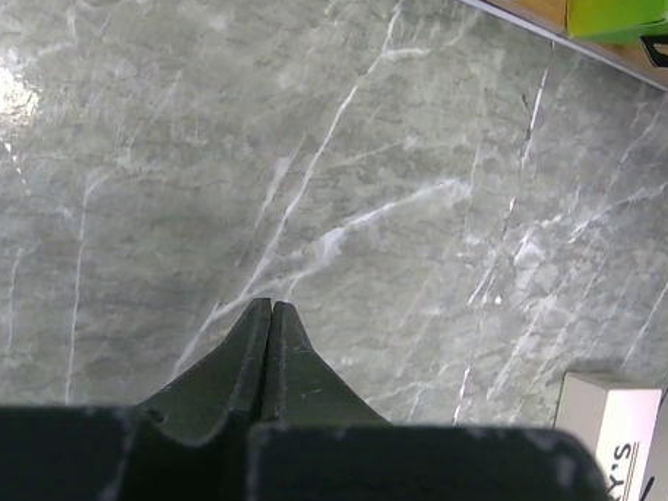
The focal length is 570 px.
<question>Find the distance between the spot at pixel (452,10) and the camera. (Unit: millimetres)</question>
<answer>approx. 293 millimetres</answer>
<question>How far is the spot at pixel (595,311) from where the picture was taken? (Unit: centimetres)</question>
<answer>approx. 38.9 centimetres</answer>
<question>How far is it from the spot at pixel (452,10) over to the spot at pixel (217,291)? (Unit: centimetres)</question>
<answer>approx. 18.4 centimetres</answer>
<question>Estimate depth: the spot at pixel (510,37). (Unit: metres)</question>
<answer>approx. 0.316 metres</answer>
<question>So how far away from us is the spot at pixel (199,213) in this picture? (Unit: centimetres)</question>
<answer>approx. 23.9 centimetres</answer>
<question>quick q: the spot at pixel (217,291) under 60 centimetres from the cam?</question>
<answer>yes</answer>
